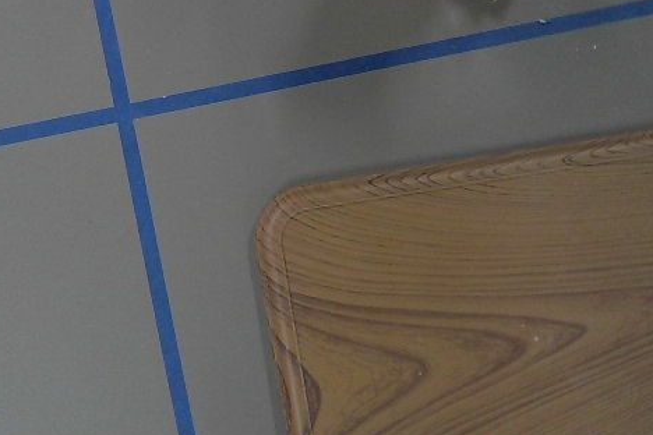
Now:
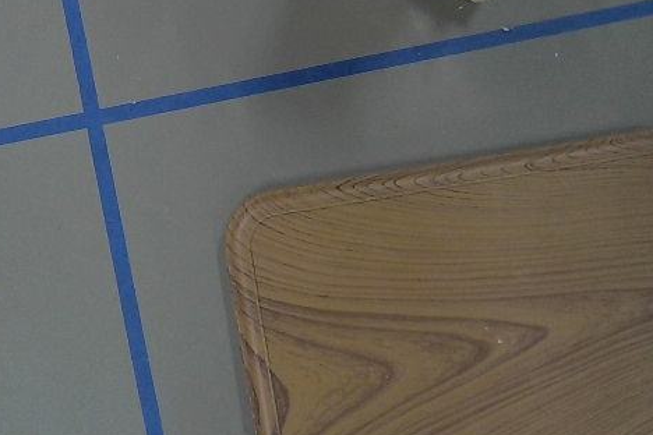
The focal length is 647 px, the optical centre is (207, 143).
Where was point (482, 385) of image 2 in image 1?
[518, 383]
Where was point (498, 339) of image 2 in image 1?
[535, 336]
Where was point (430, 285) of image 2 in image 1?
[465, 281]
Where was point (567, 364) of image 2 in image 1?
[605, 362]
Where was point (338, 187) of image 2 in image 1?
[370, 182]
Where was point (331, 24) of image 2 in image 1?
[363, 17]
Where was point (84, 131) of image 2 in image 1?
[114, 126]
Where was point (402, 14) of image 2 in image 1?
[436, 6]
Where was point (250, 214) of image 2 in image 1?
[281, 208]
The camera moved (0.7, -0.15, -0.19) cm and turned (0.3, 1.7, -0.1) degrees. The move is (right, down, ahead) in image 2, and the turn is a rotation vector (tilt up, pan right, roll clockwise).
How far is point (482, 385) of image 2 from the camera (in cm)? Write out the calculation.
In image 1: (518, 383)
Lens distortion: small
Corrected for the turn = (518, 383) rotated by (-0.3, -1.7, 0.1) degrees = (495, 384)
Parallax in x = 495 − 482 = 13 px
Pixels from centre = 495 − 207 = 288 px
Depth = (focal length × move right − pixels from centre × move ahead) ÷ parallax = (647 × 0.7 − 288 × (-0.19)) ÷ 13 = (452.9 − (-54.72)) ÷ 13 = 507.62 ÷ 13 = 39.0 cm
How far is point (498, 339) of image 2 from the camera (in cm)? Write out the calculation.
In image 1: (535, 336)
Lens distortion: small
Corrected for the turn = (535, 336) rotated by (-0.3, -1.7, 0.1) degrees = (511, 337)
Parallax in x = 511 − 498 = 13 px
Pixels from centre = 511 − 207 = 304 px
Depth = (focal length × move right − pixels from centre × move ahead) ÷ parallax = (647 × 0.7 − 304 × (-0.19)) ÷ 13 = (452.9 − (-57.76)) ÷ 13 = 510.66 ÷ 13 = 39.3 cm
